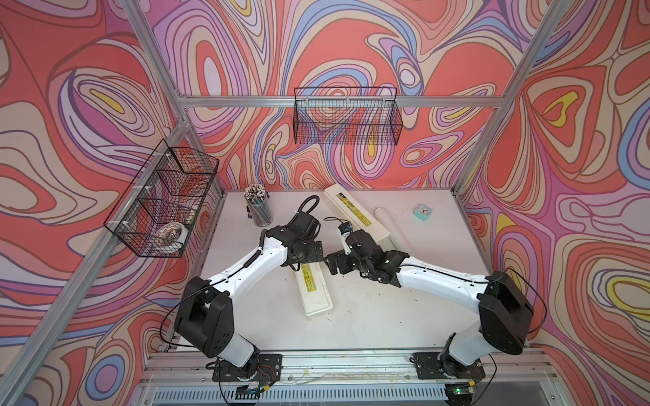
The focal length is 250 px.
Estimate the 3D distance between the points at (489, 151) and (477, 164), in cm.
9.0
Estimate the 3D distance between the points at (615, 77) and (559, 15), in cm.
28.6
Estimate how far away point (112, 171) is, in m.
0.65
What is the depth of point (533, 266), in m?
0.80
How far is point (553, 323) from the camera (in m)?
0.73
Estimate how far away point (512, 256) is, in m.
0.88
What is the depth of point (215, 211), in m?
1.20
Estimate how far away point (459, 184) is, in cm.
121.8
